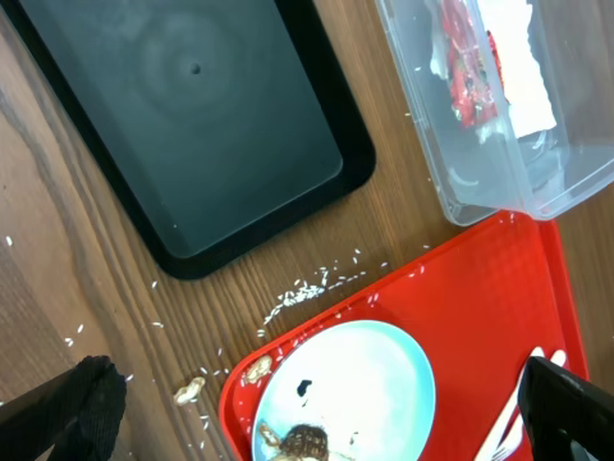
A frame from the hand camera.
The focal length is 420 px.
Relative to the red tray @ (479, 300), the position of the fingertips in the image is lower.
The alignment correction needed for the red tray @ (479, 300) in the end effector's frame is 171 mm right and 192 mm down.
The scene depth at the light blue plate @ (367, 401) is 393 mm.
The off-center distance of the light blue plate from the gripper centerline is 44 mm right.
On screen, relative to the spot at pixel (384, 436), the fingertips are higher.
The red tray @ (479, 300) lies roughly 395 mm from the fingertips.
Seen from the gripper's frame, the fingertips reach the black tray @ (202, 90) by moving 91 mm left, 29 mm up and 261 mm forward.
